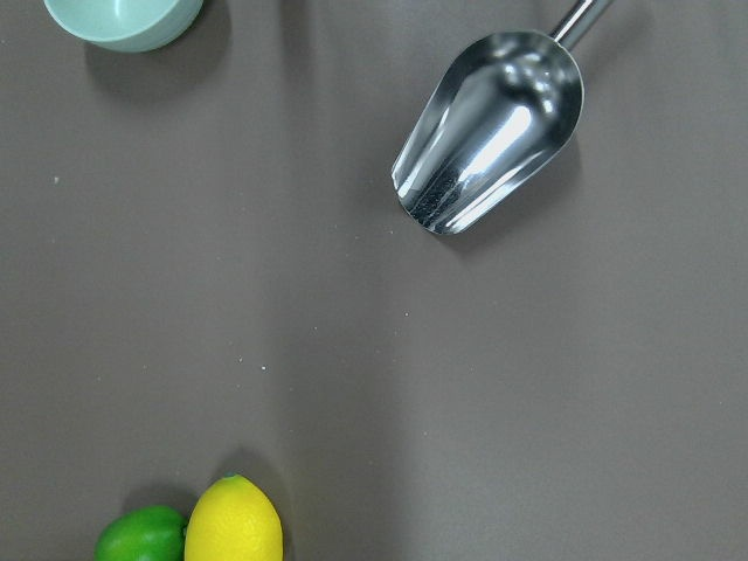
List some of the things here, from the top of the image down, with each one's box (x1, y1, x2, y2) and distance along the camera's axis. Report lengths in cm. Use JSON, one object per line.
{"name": "metal scoop", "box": [392, 0, 612, 234], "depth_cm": 38.5}
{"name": "yellow lemon", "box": [185, 475, 283, 561], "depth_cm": 36.1}
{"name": "green lime", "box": [95, 506, 187, 561], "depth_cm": 38.0}

